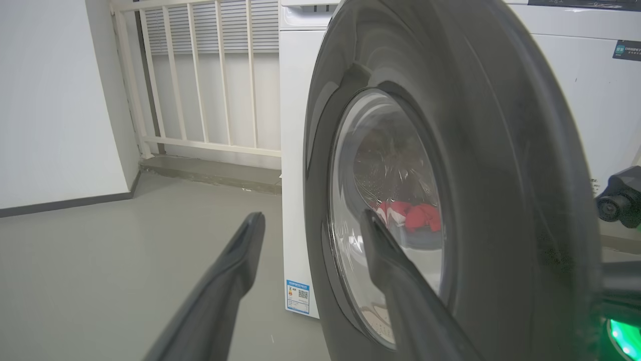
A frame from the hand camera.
Tell me which of the wall at (x=50, y=101) and the blue label at (x=298, y=296) sits nearer to the lens. Reply in plain English. The blue label sits closer.
which is deeper the white barred railing at (x=200, y=75) or point (x=87, y=265)
Reply in plain English. The white barred railing at (x=200, y=75).
what depth is point (x=54, y=53) at
Report lengths in metres. Reply in plain English. 1.081m or so.
Is point (x=129, y=209) at a shallower depth than point (x=67, y=310)? (Y/N) N.
What is the depth value of point (x=99, y=72)? Report lengths in metres. Reply in plain English. It's about 1.197m away.
Tell me the distance from the viewpoint to point (x=185, y=163). Report lengths in metres. Reply in plain English. About 1.807m.
What distance separates the blue label at (x=298, y=296) from the wall at (x=50, y=101)? Report lengths in metres. Reply in plain English. Around 1.566m, point to point.
